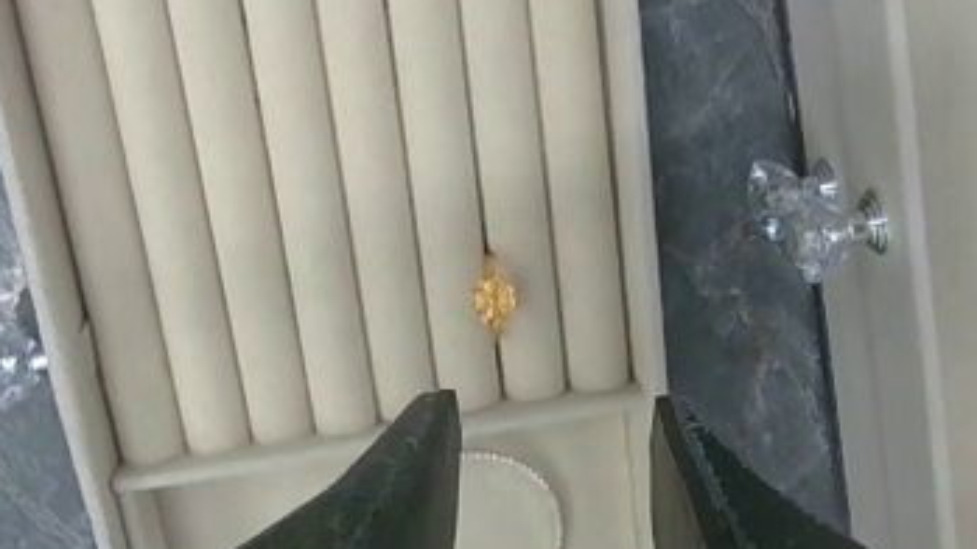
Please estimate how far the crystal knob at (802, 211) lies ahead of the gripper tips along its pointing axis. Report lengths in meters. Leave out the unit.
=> 0.075
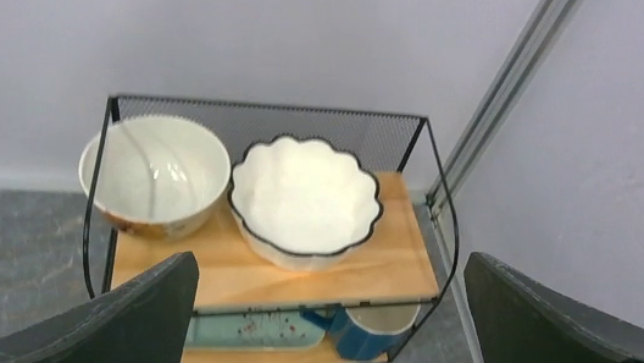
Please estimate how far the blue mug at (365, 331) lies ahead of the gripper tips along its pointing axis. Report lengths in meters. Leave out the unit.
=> 0.115
